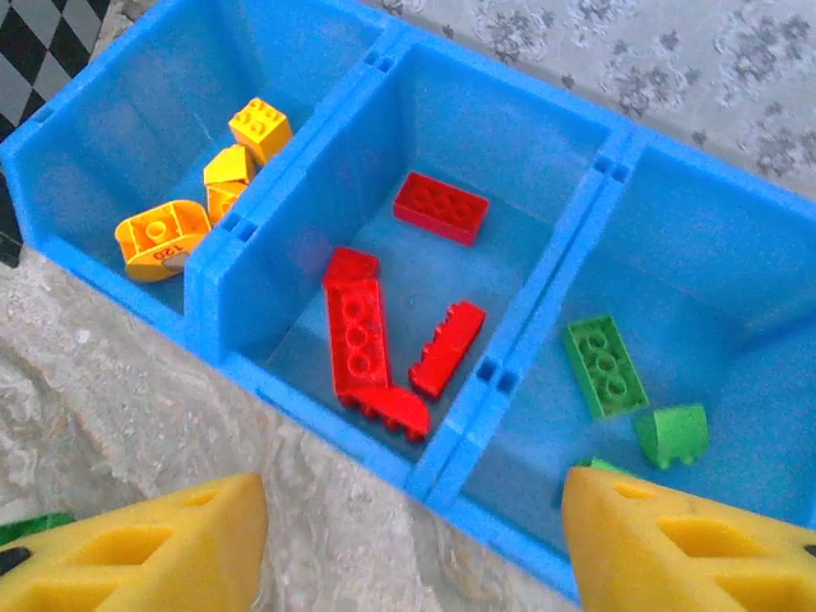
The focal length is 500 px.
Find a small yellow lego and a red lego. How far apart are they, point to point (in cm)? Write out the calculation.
Small yellow lego: at (160, 236), depth ~ 33.9 cm
Red lego: at (431, 204), depth ~ 36.7 cm
Difference across the image ~ 18.9 cm
Depth difference = 36.7 - 33.9 = 2.8 cm
Distance = sqrt(difference across the image**2 + depth difference**2) = sqrt(18.9**2 + 2.8**2) = 19.1 cm
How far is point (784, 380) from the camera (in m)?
0.278
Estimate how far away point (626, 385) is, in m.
0.321
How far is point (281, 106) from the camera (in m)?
0.422
